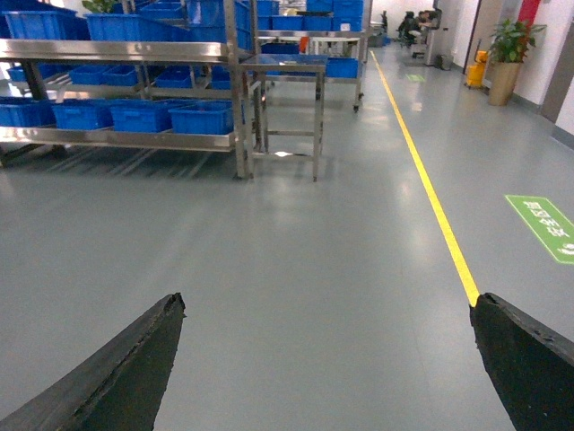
1. Which sits further from the lens, pixel [439, 223] or pixel [233, 130]? Reply in plain English.
I'd go with pixel [233, 130].
2. Pixel [38, 121]: more than 3.4 meters from the lens or not? True or false?
False.
3. Depth to pixel [125, 115], please. Reply in plain English.
Estimated at 2.41 meters.
4. Tell me the distance from the viewpoint to pixel [115, 396]. Reply in plain English.
Close to 0.07 meters.
5. how far away is pixel [211, 46] from the camera in this shot
Reply in plain English.
Approximately 2.05 meters.
6. need distance pixel [233, 130] to pixel [439, 223]
Reply in plain English.
I'd say 1.50 meters.
7. Find the depth of pixel [87, 120]. Reply in plain English.
The depth is 2.48 meters.
